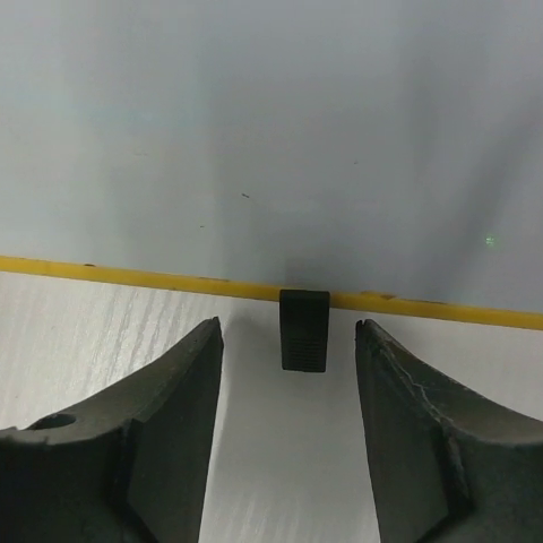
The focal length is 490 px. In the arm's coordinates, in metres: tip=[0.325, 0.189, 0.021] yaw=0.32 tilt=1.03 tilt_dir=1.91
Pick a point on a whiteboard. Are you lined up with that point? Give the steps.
Whiteboard: pixel (490, 153)
Where the gripper would land if it went straight down: (287, 328)
Error right in the image ≈ 0.045 m
Error up in the image ≈ 0.034 m
Image right, in the arm's axes = (cos(yaw), sin(yaw)) = (cos(0.32), sin(0.32)) = (0.949, 0.315)
Image up, in the arm's axes = (-sin(yaw), cos(yaw)) = (-0.315, 0.949)
Move = error right × image right + error up × image up = 0.045 × (0.949, 0.315) + 0.034 × (-0.315, 0.949) = (0.032, 0.046) m
Goal = tip + move = (0.325, 0.189) + (0.032, 0.046) = (0.357, 0.235) m
Length of the move = √(0.032² + 0.046²) = 0.056 m
Lined up (within 0.02 m)? 0.056 ≥ 0.02, so no
